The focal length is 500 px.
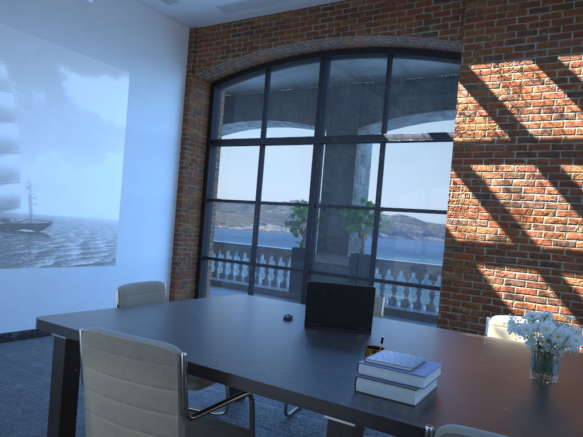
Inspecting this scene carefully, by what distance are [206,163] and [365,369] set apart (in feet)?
18.9

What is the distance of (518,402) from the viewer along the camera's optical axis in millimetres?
1868

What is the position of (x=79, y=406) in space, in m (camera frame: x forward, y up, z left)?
(3.58, -1.19, 1.50)

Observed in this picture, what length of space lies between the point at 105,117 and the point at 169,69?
1264mm

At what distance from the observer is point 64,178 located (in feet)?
18.1

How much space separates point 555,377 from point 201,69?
5960 millimetres

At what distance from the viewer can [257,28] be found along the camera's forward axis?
634cm

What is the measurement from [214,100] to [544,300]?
4972 millimetres

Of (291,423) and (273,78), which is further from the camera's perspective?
(273,78)

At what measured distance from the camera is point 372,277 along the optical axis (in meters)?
5.90

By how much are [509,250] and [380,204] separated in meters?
1.64

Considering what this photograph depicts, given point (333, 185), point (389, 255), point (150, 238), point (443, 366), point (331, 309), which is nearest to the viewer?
point (443, 366)

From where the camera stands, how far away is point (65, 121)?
5.47 m

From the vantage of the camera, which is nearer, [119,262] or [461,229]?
[461,229]

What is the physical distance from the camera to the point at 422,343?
2.77m

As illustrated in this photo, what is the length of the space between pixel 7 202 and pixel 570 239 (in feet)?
17.4

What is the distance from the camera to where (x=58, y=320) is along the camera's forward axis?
103 inches

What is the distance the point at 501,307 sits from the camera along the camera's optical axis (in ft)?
15.5

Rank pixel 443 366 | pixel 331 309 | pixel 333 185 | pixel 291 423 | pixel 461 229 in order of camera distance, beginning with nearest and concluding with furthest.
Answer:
pixel 443 366 → pixel 331 309 → pixel 291 423 → pixel 461 229 → pixel 333 185

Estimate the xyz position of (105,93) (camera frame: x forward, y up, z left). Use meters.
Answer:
(5.86, 1.69, 2.16)

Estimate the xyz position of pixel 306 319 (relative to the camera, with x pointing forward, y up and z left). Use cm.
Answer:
(294, -47, -8)

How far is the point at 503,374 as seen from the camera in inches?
88.7
